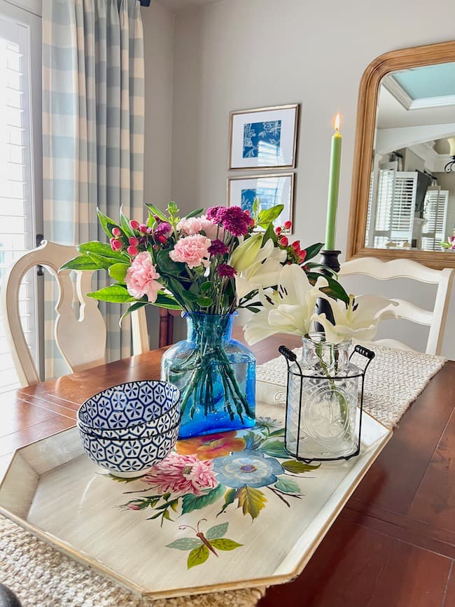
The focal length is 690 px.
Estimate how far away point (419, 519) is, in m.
0.881
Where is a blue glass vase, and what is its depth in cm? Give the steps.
Position in the image: (211, 377)
Opposite edges: (201, 314), (220, 431)
Apparent span = sqrt((220 - 201)^2 + (431 - 314)^2) = 119 px
True span: about 17.9 cm
Depth = focal length * true span / apparent span = 690 * 17.9 / 119 = 103.8 cm
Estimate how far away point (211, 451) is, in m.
0.985
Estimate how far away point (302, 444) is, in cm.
97.7
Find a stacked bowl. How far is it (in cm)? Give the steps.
Position in the image: (130, 426)
Opposite edges: (85, 451), (179, 398)
Apparent span = sqrt((179 - 85)^2 + (451 - 398)^2) = 108 px
True span: about 14.2 cm
Depth = focal length * true span / apparent span = 690 * 14.2 / 108 = 90.7 cm
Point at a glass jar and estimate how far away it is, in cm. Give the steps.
Position in the image: (322, 400)
Opposite edges: (319, 458), (323, 335)
Apparent span = sqrt((323 - 319)^2 + (458 - 335)^2) = 123 px
True span: about 17.2 cm
Depth = focal length * true span / apparent span = 690 * 17.2 / 123 = 96.5 cm
